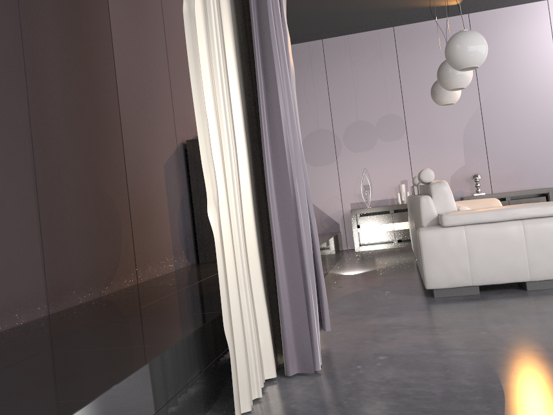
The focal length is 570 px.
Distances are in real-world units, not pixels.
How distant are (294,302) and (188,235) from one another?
2650 mm

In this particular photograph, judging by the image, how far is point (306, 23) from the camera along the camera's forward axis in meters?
7.24

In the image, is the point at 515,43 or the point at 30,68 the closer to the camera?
the point at 30,68

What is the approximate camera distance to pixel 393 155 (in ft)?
25.8

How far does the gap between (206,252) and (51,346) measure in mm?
2887

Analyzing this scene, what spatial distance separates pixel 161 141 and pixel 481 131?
4.82m

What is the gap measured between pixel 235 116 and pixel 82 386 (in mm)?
1240

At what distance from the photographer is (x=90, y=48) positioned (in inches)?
140

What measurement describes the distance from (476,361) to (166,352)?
126cm

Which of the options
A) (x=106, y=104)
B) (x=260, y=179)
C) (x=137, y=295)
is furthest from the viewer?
(x=106, y=104)

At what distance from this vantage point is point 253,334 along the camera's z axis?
2142mm

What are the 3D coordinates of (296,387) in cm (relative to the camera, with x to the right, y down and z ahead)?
(8, 70, 225)

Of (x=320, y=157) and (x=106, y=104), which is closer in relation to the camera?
(x=106, y=104)

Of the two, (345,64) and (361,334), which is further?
(345,64)

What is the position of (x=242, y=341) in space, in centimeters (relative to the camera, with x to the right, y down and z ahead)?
(-12, 47, 202)

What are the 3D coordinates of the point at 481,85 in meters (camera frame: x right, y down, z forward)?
(2.74, -1.64, 7.61)

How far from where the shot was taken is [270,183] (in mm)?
2348

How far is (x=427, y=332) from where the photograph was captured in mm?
2861

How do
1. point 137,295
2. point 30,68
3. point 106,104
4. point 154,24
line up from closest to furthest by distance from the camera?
point 30,68
point 137,295
point 106,104
point 154,24

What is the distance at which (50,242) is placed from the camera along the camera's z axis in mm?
2950

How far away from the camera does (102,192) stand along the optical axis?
353 centimetres

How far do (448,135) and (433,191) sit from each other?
4.06 meters

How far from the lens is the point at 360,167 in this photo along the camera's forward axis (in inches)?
314
